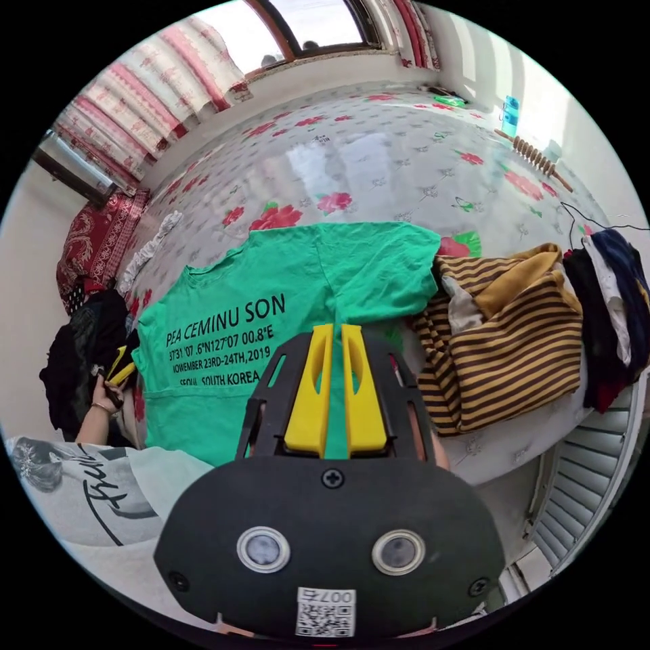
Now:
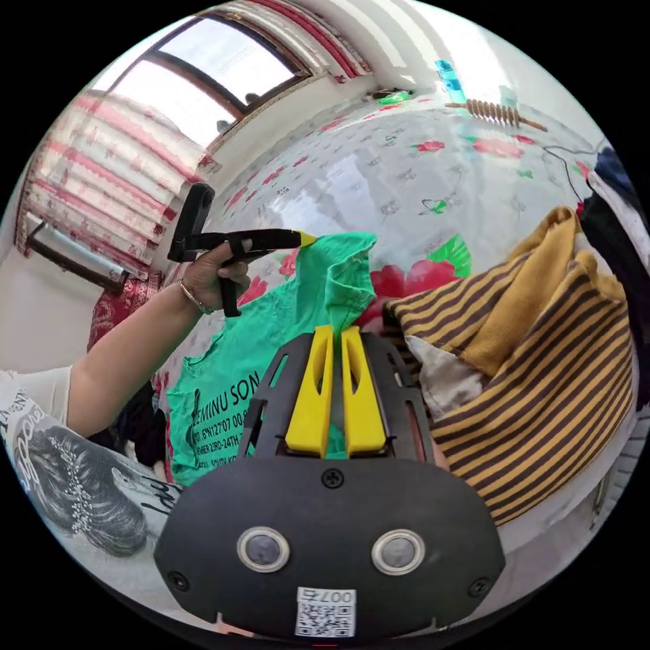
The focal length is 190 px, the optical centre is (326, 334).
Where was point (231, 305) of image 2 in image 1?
moved
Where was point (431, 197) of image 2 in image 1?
[462, 197]
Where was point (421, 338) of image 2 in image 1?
[453, 279]
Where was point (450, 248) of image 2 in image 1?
[468, 237]
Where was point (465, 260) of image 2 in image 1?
[477, 248]
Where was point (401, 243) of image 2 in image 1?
[434, 220]
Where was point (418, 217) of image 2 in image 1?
[450, 207]
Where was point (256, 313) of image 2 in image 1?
[287, 236]
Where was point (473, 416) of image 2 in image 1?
[480, 333]
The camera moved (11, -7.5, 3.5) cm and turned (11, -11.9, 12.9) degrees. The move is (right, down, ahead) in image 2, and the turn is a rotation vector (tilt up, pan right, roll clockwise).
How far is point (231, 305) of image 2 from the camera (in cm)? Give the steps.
In image 1: it moved, so can't triangulate
Depth by eye ≈ 23.5 cm
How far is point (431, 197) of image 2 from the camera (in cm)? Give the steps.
In image 1: (462, 197)
Lens distortion: too large to triangulate
Depth by eye ≈ 25.2 cm
